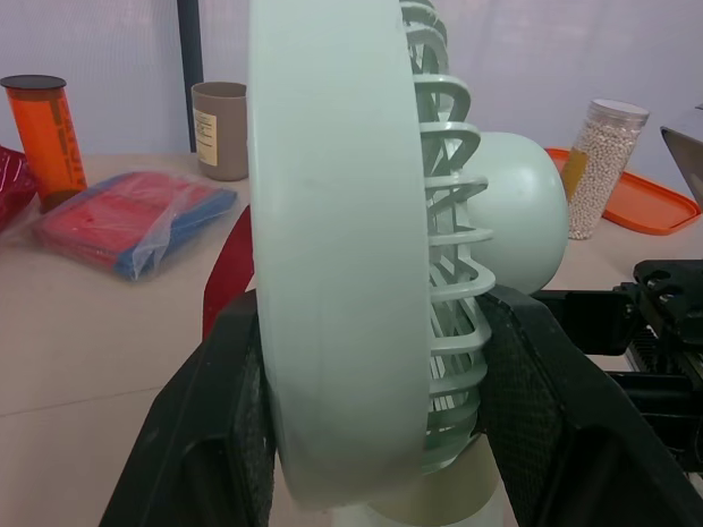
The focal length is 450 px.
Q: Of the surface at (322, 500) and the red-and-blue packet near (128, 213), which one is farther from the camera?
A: The red-and-blue packet near (128, 213).
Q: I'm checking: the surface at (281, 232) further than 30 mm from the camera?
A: Yes
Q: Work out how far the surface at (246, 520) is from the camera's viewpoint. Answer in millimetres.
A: It's roughly 63 mm from the lens.
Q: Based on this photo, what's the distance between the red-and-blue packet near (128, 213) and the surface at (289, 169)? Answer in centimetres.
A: roughly 37.8 cm
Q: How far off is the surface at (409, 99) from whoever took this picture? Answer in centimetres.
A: The camera is 6.5 cm from the surface at (409, 99).
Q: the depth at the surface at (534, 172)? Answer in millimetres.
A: Roughly 117 mm from the viewpoint.
